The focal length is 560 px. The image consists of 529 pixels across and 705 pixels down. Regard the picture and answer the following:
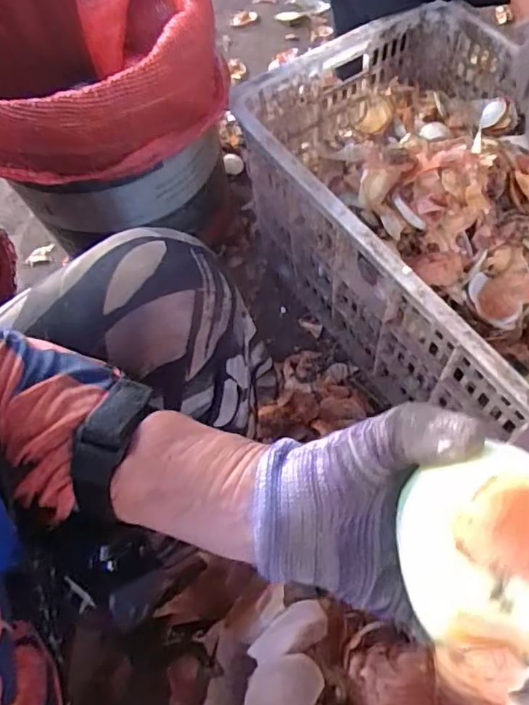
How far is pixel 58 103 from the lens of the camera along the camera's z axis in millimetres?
512

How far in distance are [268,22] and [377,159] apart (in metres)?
0.626

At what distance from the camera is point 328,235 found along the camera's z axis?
60.9 cm

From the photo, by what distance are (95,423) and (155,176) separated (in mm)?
406

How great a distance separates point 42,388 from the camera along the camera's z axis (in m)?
0.315

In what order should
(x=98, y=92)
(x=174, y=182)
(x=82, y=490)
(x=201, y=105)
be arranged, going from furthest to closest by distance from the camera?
(x=174, y=182) > (x=201, y=105) > (x=98, y=92) > (x=82, y=490)

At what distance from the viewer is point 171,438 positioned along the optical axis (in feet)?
0.996

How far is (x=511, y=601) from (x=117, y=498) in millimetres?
192

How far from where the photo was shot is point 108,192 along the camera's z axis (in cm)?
64.2

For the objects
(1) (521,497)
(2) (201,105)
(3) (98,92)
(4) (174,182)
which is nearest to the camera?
(1) (521,497)

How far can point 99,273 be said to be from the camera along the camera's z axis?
36.3 centimetres

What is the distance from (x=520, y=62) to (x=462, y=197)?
0.153 meters

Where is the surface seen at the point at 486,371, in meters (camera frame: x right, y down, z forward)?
(0.191, 0.014, 0.466)

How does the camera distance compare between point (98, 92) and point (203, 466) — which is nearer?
point (203, 466)

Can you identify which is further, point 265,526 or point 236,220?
point 236,220

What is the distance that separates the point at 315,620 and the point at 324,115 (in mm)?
612

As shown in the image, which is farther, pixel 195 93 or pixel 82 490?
pixel 195 93

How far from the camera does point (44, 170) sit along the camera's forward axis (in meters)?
0.581

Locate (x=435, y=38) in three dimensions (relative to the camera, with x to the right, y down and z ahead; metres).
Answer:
(0.239, -0.441, 0.707)

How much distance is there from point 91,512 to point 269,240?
569mm

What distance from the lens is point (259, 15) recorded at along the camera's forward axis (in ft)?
3.599

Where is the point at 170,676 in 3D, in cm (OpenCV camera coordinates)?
(-9.6, 34.1, 66.0)

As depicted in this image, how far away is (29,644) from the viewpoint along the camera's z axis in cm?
36.6
